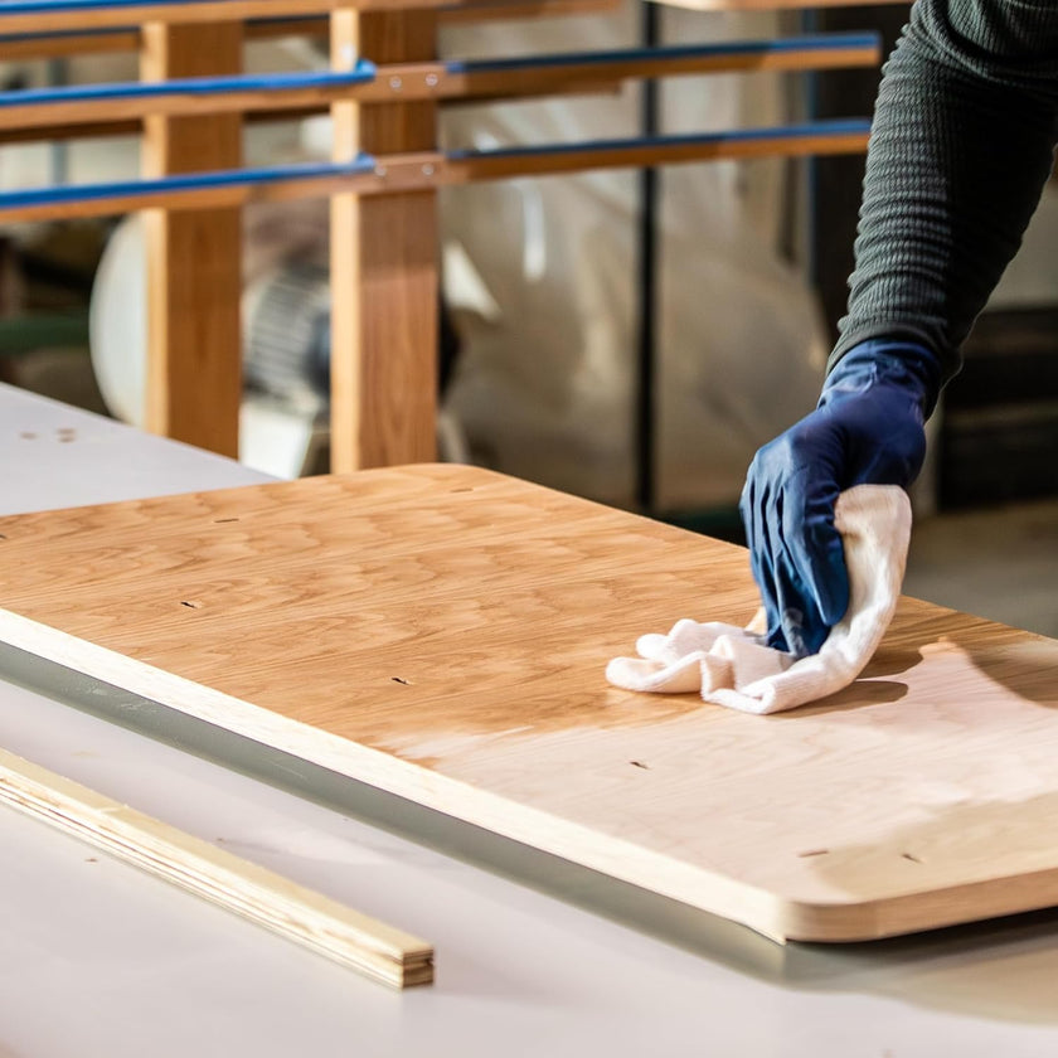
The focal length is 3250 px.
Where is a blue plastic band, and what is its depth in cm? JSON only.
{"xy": [675, 52], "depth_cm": 287.5}
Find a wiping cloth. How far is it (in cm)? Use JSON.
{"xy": [772, 669], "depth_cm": 187.8}
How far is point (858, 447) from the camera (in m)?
1.928
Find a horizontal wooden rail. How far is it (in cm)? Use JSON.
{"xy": [661, 150], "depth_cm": 286.3}
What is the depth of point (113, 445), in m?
2.418
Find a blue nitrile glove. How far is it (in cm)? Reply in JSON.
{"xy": [828, 467], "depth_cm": 191.1}
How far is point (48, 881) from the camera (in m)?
1.724
